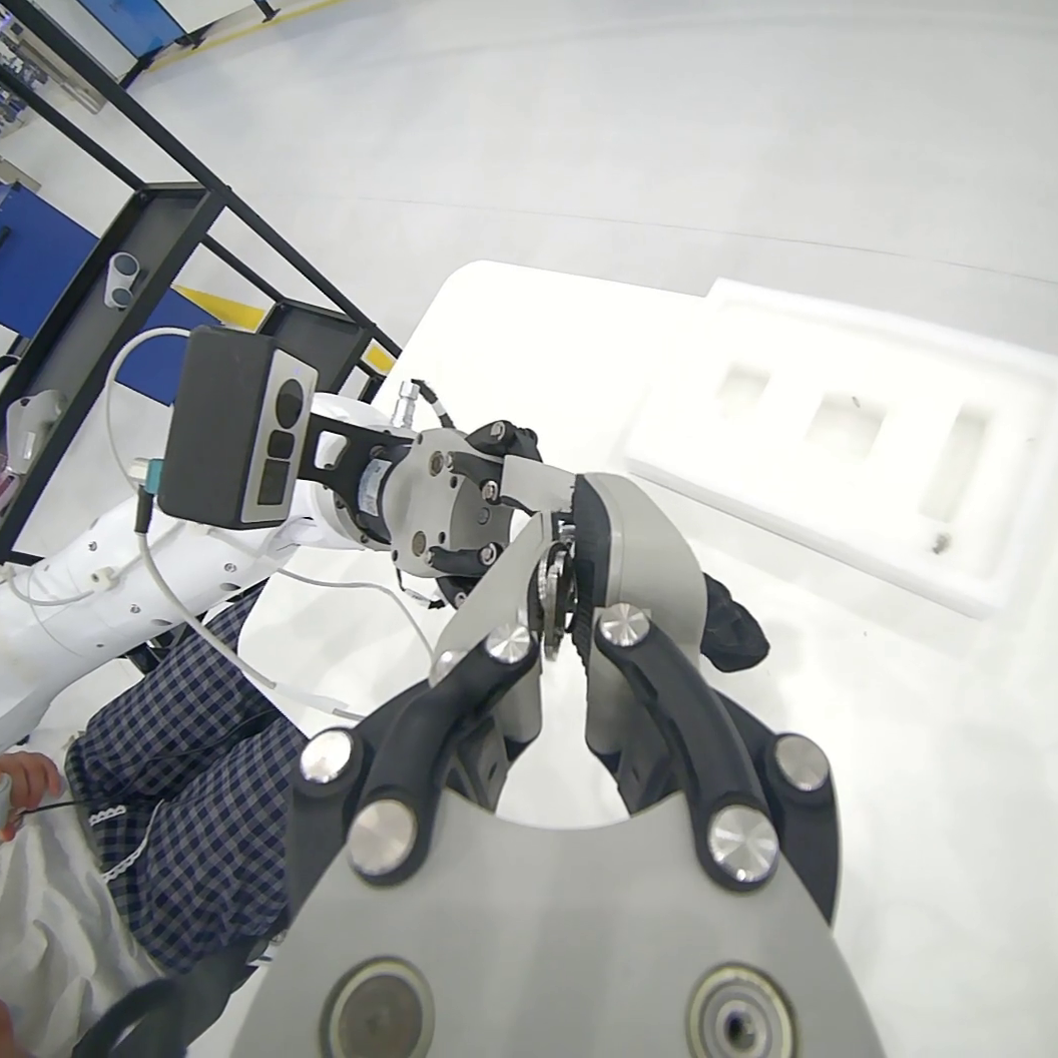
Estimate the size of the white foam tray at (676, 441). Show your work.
Real size ≈ 33.2 cm
Opposite edges: (675, 344), (1041, 497)
Size in pixels = √((1041 − 675)² + (497 − 344)²) = 397 px
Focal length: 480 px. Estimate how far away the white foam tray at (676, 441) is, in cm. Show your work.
Depth = focal length × real size ÷ size in pixels = 480 × 33.2 ÷ 397 = 40.1 cm
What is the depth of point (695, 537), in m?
0.434
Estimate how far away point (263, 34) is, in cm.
302.6
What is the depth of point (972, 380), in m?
0.368
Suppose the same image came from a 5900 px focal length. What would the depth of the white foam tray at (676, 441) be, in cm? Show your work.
Depth = focal length × real size ÷ size in pixels = 5900 × 33.2 ÷ 397 = 493.4 cm
